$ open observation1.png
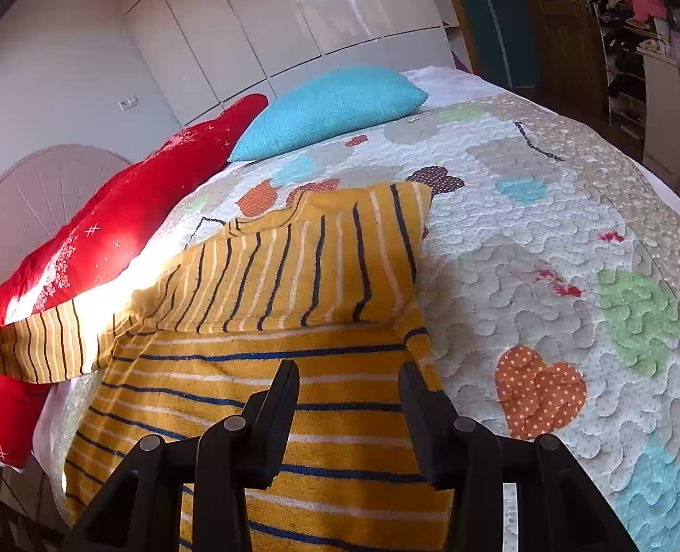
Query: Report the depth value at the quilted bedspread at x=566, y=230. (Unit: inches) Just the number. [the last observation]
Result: 7.6
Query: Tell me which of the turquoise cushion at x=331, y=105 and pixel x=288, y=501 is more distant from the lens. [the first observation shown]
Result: turquoise cushion at x=331, y=105
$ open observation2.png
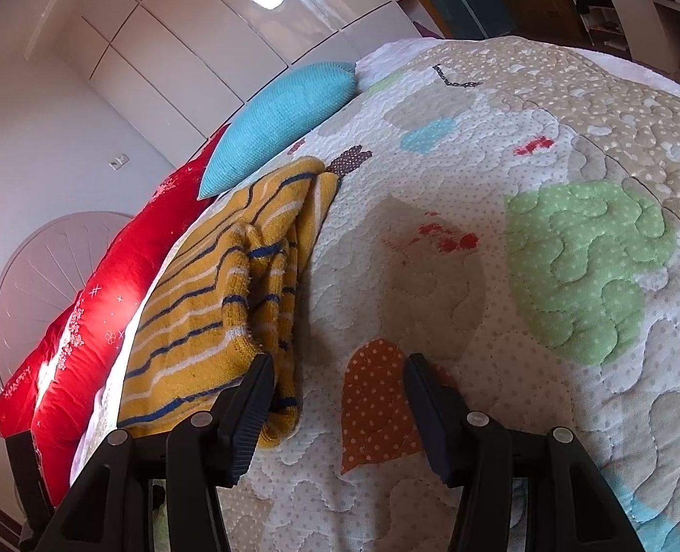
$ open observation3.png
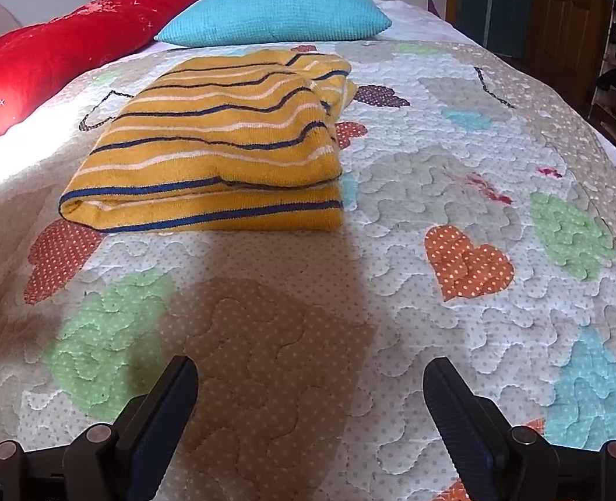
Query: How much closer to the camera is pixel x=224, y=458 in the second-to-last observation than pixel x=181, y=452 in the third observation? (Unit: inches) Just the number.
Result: 2.8
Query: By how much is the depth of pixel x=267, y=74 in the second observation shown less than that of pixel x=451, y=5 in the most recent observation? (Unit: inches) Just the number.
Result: 17.4
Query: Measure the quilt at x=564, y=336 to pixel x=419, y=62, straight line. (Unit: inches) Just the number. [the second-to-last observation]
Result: 18.1
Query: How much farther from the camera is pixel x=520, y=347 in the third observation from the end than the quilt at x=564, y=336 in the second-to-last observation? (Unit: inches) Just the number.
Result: 2.9
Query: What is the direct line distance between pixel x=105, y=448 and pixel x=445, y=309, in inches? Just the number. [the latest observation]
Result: 6.5
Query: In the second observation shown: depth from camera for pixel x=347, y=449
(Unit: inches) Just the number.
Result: 4.2
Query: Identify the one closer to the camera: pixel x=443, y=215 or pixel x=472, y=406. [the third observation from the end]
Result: pixel x=472, y=406
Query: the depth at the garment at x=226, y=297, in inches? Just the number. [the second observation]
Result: 6.3
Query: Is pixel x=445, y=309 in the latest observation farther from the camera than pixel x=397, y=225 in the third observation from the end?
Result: No.
